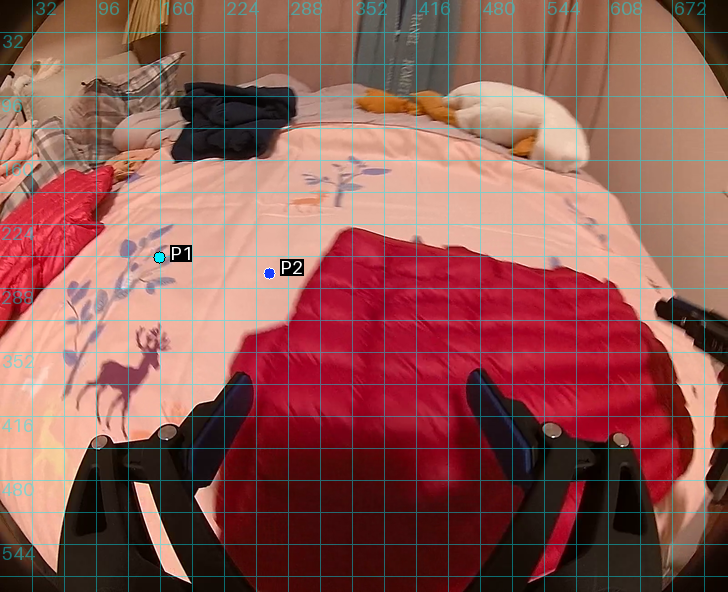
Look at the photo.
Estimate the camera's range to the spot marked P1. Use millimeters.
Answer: Its depth is about 292 mm.
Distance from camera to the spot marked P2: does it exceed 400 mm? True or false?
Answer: false
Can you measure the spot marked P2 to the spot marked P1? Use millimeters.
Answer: About 163 mm, straight-line.
